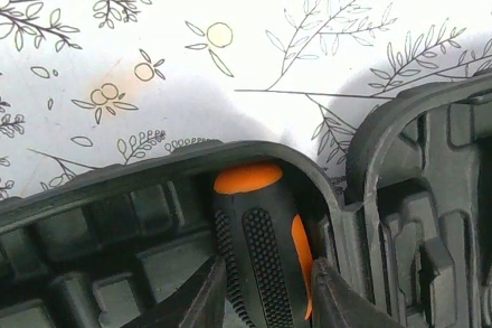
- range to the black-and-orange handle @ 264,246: 5.6 inches
